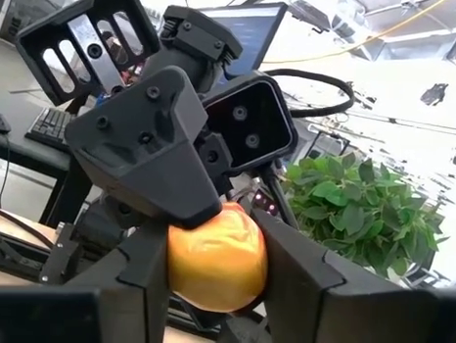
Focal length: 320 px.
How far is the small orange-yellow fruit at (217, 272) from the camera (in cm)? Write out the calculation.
Physical size ≈ 2.6 cm
Edge pixels: (217, 216), (217, 312)
Size in the image = 312 - 216 = 96 px
Depth = focal length × physical size / size in the image = 320 × 2.6 / 96 = 8.7 cm
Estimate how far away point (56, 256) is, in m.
0.570
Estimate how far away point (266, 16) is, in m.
0.787
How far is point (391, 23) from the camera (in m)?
3.656
